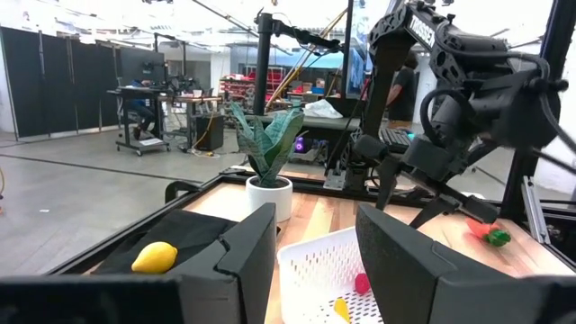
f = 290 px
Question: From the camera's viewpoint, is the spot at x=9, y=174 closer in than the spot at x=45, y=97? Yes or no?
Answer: yes

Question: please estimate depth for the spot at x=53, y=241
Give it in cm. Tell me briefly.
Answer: The depth is 198 centimeters.

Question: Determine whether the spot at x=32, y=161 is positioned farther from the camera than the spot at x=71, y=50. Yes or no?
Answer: no

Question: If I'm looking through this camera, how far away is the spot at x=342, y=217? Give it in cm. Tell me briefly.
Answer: Roughly 66 centimeters from the viewpoint.

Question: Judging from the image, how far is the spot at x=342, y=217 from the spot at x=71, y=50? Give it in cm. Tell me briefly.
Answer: I'd say 546 centimeters.

